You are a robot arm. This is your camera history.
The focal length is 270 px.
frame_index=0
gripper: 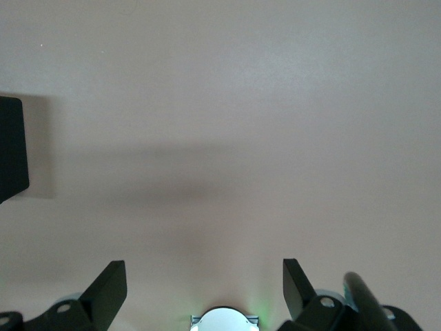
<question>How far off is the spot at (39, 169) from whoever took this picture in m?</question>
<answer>about 0.664 metres</answer>
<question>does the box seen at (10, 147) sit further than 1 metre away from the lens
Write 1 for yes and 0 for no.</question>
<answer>0</answer>
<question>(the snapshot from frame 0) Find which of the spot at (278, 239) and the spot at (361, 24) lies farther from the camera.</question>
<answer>the spot at (278, 239)</answer>
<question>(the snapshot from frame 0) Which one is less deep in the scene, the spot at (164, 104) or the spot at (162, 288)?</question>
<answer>the spot at (164, 104)</answer>
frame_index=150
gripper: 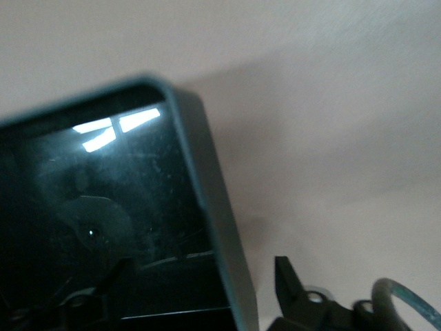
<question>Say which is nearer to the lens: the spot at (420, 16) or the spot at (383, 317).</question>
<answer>the spot at (383, 317)</answer>
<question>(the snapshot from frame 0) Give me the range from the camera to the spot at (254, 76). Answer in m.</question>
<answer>about 0.586 metres</answer>
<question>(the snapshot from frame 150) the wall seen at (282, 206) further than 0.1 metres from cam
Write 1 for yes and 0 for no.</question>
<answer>1</answer>
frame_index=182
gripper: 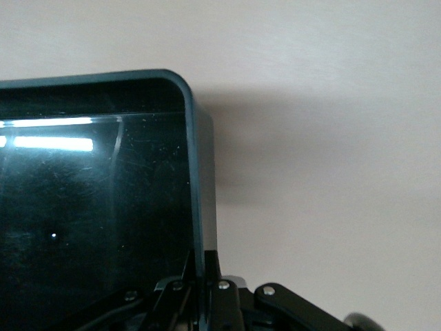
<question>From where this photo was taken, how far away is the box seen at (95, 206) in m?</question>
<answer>about 0.251 metres</answer>
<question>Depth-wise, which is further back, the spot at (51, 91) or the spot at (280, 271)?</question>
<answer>the spot at (280, 271)</answer>
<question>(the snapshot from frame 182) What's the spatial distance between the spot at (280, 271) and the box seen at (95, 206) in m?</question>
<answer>about 0.222 metres</answer>
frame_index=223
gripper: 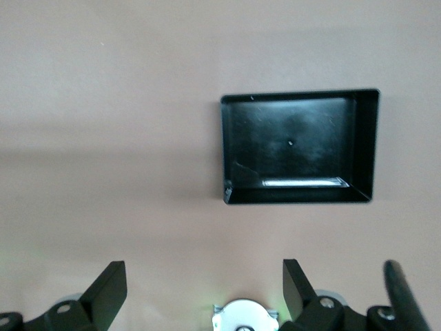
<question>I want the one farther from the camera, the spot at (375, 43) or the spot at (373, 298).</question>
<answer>the spot at (373, 298)</answer>
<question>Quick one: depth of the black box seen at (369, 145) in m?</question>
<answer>about 0.609 metres</answer>
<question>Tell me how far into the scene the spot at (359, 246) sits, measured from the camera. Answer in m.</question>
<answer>about 0.695 metres</answer>
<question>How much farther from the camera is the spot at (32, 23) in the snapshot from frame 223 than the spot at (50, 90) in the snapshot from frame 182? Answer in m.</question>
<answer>0.533 metres</answer>
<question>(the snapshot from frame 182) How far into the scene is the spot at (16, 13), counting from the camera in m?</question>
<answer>about 0.278 metres</answer>
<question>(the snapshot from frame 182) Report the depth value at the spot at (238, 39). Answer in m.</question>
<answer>about 0.254 metres</answer>
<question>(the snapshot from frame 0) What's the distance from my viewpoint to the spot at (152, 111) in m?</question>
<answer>about 0.616 metres</answer>
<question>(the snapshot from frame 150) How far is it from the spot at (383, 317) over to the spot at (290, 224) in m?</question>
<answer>about 0.150 metres</answer>
